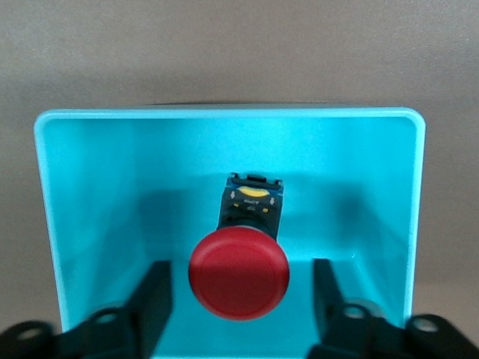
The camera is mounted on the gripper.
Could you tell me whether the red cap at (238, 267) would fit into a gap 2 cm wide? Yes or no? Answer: no
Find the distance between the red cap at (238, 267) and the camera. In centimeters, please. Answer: 14.0
